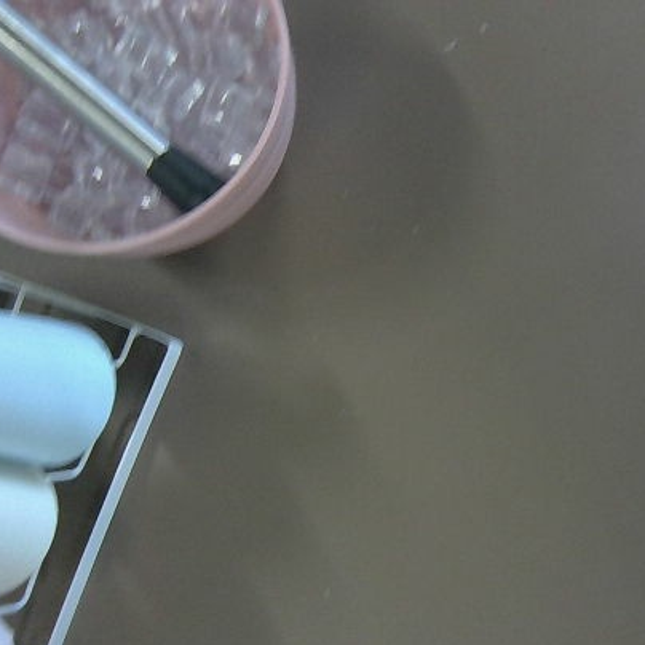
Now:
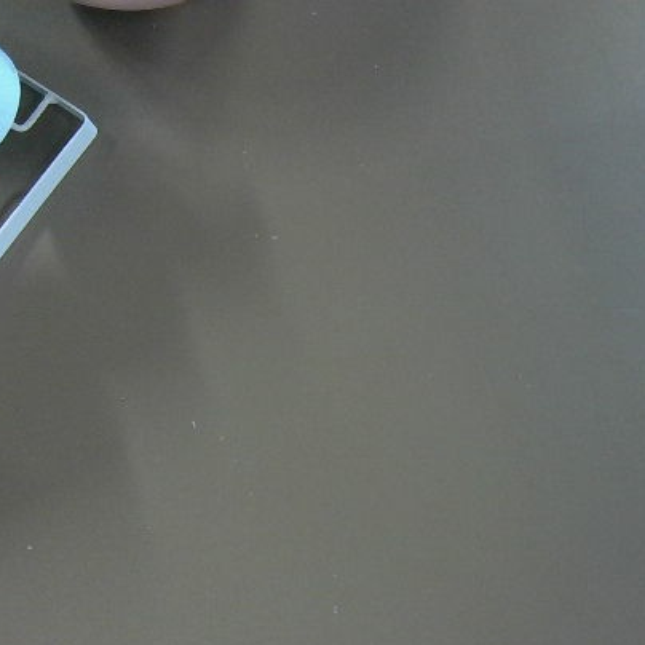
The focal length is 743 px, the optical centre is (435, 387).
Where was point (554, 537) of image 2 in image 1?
out of view
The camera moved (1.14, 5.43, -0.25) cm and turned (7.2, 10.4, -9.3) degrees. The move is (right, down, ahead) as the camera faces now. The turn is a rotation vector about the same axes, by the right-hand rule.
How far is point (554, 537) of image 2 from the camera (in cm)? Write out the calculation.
Same point in image 1: out of view, so can't triangulate
Estimated depth ~ 39.4 cm
